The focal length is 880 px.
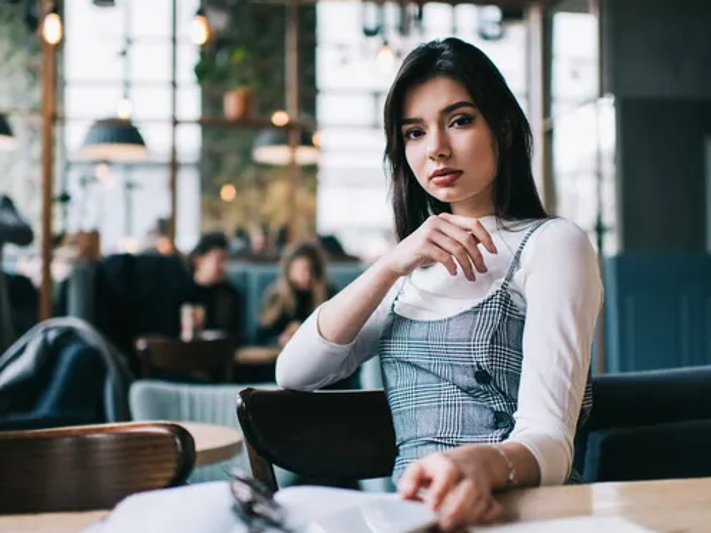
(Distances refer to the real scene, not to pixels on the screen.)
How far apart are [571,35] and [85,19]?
225 inches

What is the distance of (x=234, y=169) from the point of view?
10.6 metres

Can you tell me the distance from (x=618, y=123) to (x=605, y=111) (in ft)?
0.56

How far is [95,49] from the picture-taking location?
10205mm

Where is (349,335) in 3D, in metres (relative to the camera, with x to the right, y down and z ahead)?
(-0.01, 0.11, 1.43)

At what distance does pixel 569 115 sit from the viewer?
7007 mm

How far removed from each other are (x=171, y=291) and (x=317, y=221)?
312cm

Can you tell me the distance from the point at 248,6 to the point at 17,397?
8053 mm

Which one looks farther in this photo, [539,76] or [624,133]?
[539,76]

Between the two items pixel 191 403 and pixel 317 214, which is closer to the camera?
pixel 191 403

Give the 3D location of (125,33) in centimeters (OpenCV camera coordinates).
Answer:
(-257, -260, 980)

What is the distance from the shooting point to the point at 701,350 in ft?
17.4

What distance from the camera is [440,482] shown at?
0.87 meters

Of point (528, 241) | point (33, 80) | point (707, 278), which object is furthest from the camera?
point (33, 80)

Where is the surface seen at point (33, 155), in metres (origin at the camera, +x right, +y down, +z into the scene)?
(-3.51, -1.21, 9.56)

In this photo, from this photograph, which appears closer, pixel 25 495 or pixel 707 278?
pixel 25 495

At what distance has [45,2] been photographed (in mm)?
7586

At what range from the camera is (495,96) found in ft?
4.71

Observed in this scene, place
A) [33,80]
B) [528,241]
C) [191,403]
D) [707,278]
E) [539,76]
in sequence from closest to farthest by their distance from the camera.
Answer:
1. [528,241]
2. [191,403]
3. [707,278]
4. [539,76]
5. [33,80]

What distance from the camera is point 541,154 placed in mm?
7500

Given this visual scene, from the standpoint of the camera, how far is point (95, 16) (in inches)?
392

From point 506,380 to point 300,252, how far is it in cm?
449

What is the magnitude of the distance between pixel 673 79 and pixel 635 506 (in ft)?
18.9
